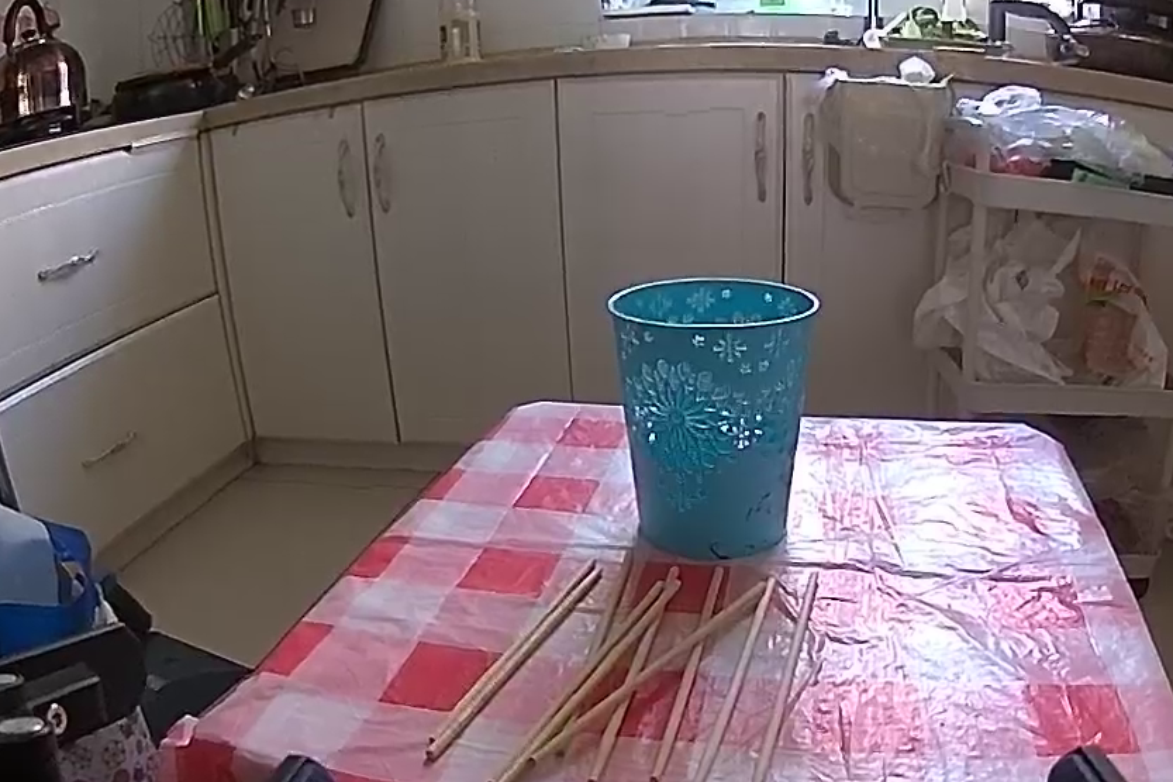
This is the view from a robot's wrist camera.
Prompt: Which is the more faraway one, the bucket @ [706, 351] or the kettle @ [34, 90]?
Response: kettle

Prompt: Looking at the bucket @ [706, 351], how wide is it? Answer in cm. Leave out the unit.
Response: 10.8

Prompt: Distance from the kettle @ [34, 90] to the bucket @ [706, 351]? Answer in cm. Leave out the unit.
Response: 160.4

